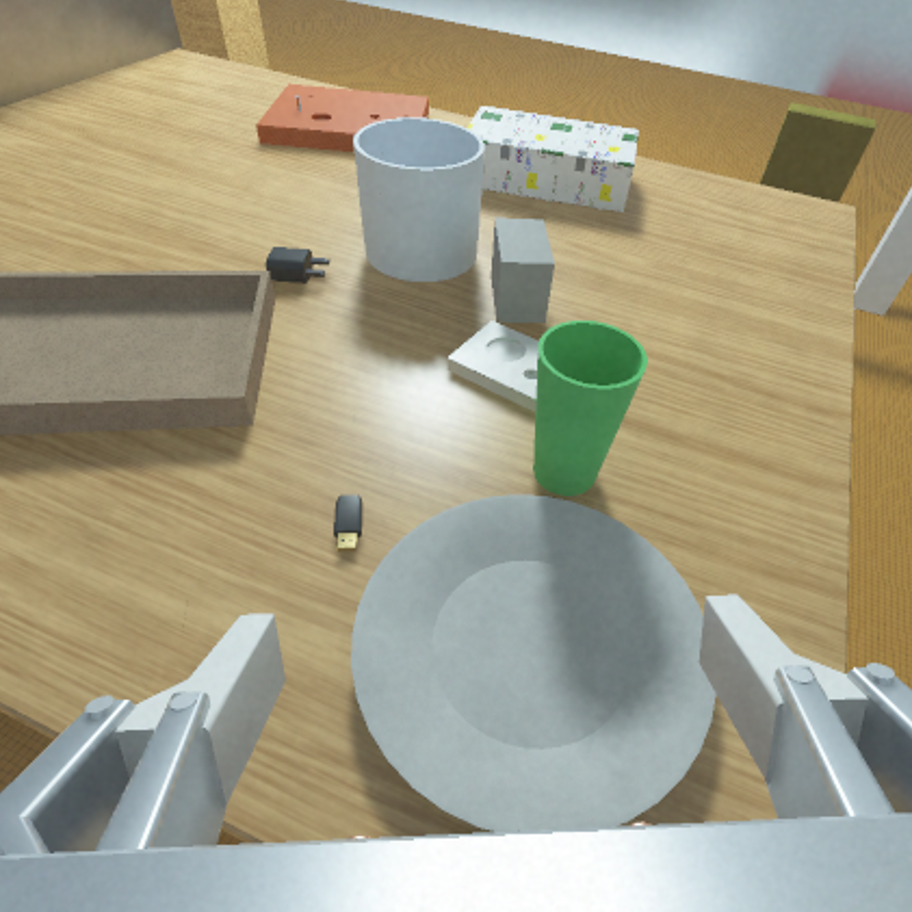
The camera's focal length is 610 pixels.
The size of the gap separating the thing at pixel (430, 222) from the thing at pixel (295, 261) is 4.1 cm.
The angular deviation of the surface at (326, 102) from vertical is 89 degrees.
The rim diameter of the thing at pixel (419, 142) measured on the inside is 11.4 cm.
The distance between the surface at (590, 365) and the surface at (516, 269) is 16.9 cm.
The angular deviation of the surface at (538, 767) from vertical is 69 degrees.
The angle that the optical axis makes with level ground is 47 degrees.
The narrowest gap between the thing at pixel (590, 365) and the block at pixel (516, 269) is 16.1 cm.
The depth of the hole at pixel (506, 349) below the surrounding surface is 0.4 cm.
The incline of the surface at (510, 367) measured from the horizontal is 6 degrees.
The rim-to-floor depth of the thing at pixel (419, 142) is 10.4 cm.
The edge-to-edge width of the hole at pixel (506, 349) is 3.5 cm.
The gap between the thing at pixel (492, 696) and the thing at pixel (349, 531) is 2.8 cm.
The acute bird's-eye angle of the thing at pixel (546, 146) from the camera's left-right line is 14 degrees.
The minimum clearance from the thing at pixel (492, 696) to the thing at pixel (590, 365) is 1.8 cm.
